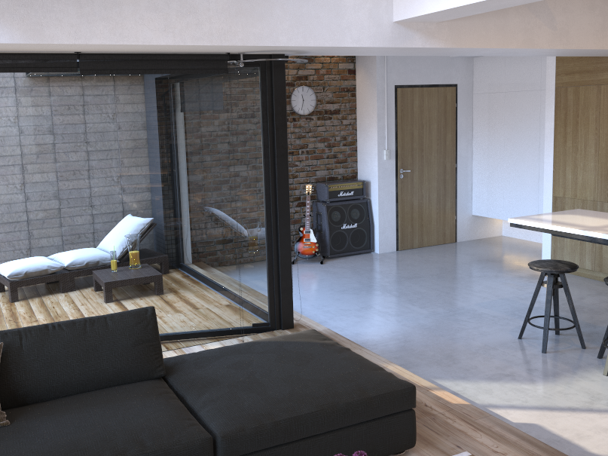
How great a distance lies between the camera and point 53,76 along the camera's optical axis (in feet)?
14.8

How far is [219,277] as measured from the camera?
4.97m

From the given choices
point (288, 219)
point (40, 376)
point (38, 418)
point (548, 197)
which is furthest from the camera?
point (548, 197)

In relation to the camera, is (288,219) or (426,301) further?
(426,301)

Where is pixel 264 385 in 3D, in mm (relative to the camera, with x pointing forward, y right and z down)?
(3134, -184, 736)

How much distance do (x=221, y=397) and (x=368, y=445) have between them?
2.32ft

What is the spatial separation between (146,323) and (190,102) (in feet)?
6.52

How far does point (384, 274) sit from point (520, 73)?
3073mm

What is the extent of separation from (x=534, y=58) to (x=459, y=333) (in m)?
4.12

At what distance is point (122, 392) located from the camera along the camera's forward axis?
310cm

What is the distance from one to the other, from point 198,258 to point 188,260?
0.24 feet

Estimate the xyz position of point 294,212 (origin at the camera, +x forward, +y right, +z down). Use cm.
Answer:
(852, -12, -20)

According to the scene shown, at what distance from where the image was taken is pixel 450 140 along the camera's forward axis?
353 inches

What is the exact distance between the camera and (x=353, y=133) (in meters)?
8.78

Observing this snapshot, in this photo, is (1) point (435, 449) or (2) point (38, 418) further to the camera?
(1) point (435, 449)

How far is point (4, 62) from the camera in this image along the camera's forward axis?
388 cm

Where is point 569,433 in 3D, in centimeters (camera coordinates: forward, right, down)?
(384, 149, 115)

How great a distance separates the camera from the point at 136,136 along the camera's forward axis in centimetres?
469

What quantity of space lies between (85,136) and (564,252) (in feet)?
17.1

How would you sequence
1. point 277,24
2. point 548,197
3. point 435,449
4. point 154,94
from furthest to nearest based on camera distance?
point 548,197 > point 154,94 > point 277,24 > point 435,449

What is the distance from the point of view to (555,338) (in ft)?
17.6

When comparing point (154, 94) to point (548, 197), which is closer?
point (154, 94)

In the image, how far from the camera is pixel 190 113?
474cm
